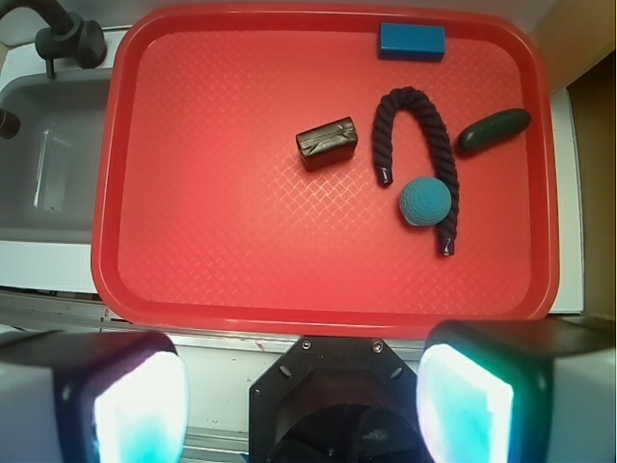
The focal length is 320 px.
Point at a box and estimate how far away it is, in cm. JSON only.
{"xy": [328, 143], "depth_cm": 25.6}
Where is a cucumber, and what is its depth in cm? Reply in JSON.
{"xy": [494, 128], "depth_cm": 27.1}
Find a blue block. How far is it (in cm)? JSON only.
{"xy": [413, 41], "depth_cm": 28.9}
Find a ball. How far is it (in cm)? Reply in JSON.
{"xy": [424, 202], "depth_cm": 25.4}
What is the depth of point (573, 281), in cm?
28.3
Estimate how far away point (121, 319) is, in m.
0.29
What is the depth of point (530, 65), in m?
0.28
